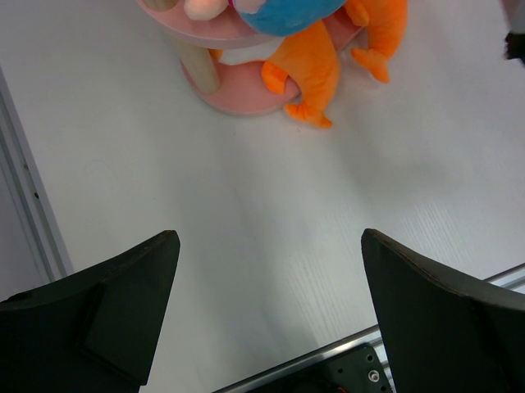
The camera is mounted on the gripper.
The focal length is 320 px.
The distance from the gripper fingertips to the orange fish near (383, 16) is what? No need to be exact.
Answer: 14 inches
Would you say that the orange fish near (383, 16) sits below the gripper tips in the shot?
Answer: no
